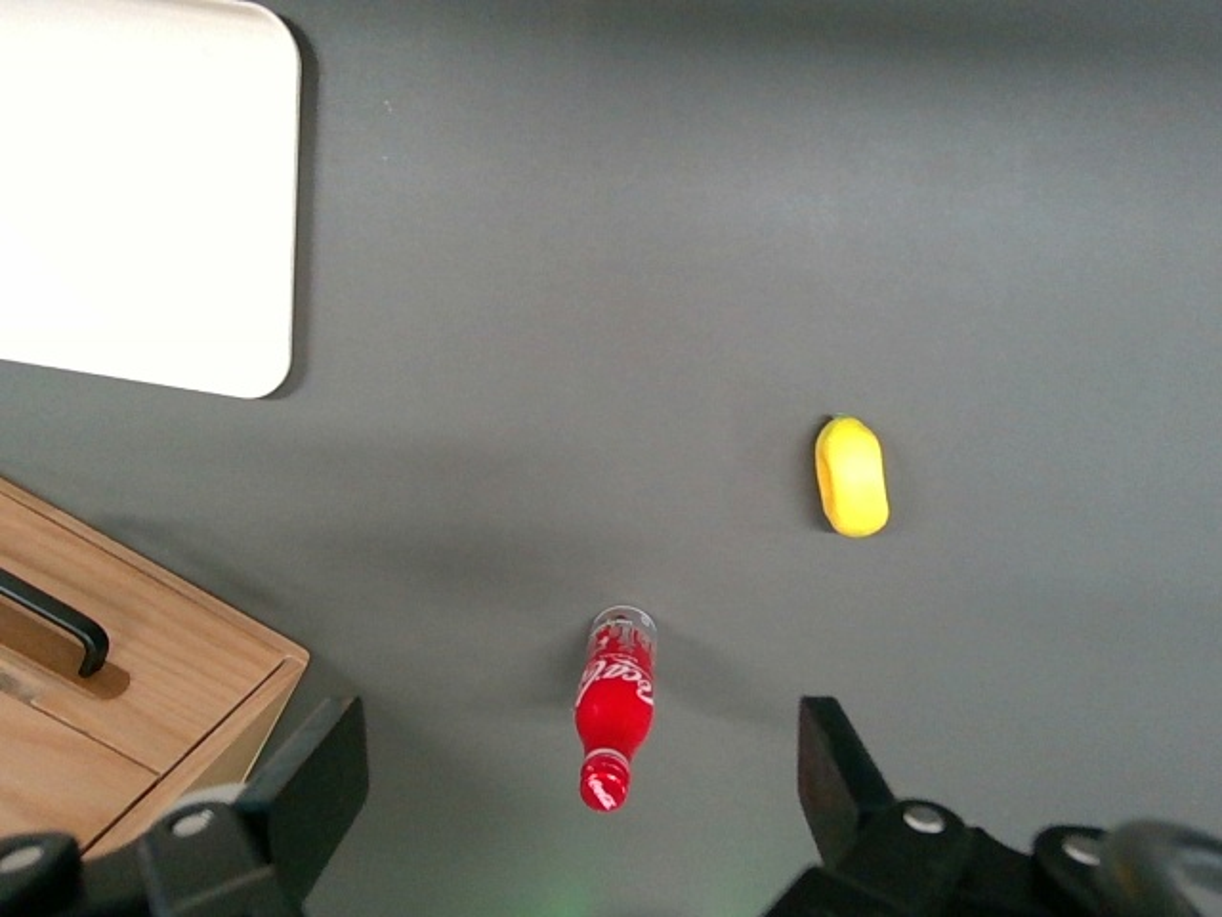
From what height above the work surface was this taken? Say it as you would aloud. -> Fifty-four centimetres.
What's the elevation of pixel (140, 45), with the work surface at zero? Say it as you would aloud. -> Zero centimetres.
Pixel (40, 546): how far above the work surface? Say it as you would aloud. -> Five centimetres.
